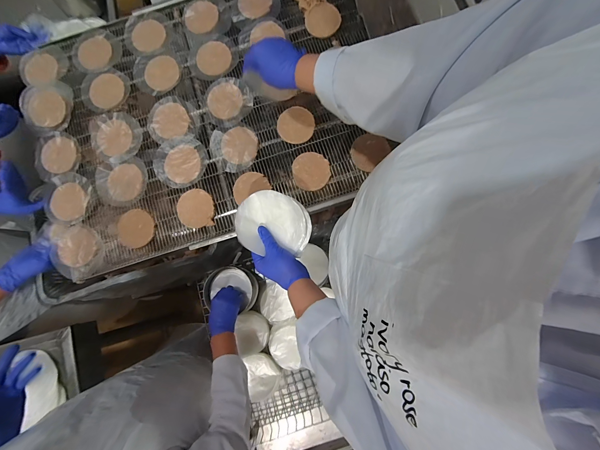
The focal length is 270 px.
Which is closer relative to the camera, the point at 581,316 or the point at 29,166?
the point at 581,316

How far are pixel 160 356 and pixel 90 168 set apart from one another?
1.727ft

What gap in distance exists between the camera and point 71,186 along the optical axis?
62.0 cm

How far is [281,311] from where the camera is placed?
0.860 metres

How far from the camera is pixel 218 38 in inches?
26.02

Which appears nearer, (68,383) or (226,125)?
(226,125)

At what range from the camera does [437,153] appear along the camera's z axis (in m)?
0.197

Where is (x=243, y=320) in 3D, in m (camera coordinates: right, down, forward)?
(-0.171, 0.287, 0.807)

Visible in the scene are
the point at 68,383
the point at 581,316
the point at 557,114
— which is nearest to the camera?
the point at 581,316

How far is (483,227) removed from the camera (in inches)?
5.37

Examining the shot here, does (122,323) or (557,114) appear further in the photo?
(122,323)

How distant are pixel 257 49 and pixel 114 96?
42.8 cm

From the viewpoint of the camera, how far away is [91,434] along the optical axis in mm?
415

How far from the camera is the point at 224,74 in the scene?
2.081ft

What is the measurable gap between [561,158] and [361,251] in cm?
14.4

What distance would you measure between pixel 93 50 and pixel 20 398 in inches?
31.21

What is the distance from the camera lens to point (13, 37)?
0.777m

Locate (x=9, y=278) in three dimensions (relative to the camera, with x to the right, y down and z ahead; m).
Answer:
(-0.665, 0.123, 0.618)

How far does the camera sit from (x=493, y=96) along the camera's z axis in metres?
0.177

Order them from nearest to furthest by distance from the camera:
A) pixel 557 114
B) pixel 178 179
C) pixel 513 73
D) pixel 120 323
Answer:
pixel 557 114 → pixel 513 73 → pixel 178 179 → pixel 120 323

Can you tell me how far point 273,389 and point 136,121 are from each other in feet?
2.694

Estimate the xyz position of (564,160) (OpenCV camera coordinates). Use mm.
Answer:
(125, -30, 128)

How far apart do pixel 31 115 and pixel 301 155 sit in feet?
2.147
